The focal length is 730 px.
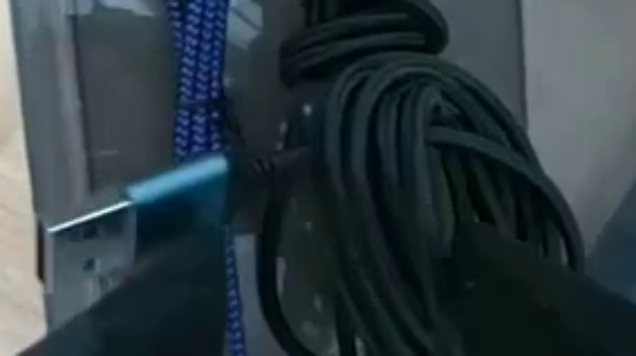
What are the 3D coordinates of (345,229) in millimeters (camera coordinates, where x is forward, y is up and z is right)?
(125, -9, 4)

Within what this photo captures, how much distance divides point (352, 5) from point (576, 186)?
0.100 m

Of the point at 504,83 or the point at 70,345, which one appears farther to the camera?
the point at 504,83

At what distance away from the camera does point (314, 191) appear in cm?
13.1

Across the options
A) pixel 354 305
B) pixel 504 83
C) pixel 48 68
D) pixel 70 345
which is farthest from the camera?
pixel 504 83

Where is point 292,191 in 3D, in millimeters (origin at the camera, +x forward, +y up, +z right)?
(140, -2, -5)

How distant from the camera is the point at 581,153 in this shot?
0.661 ft

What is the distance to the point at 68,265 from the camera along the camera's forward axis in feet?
0.343

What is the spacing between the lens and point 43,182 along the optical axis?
15.6cm

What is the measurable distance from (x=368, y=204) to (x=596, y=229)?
106 millimetres

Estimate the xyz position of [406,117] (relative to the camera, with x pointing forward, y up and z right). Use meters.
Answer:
(0.128, 0.011, 0.015)

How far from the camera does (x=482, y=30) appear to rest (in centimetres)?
18.6

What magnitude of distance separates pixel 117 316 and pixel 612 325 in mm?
49

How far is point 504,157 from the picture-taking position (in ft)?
0.441

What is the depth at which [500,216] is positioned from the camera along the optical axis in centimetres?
13.6

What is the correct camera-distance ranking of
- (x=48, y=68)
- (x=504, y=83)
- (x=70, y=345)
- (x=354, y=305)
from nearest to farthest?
(x=70, y=345), (x=354, y=305), (x=48, y=68), (x=504, y=83)

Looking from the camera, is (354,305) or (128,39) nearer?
(354,305)

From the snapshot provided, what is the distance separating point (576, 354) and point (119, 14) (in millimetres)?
119

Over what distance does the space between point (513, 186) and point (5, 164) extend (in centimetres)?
10.6

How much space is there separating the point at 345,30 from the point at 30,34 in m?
0.070

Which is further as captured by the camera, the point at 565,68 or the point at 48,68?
the point at 565,68

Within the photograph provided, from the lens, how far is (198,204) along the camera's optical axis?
115mm

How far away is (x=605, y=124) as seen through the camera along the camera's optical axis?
20.2 cm
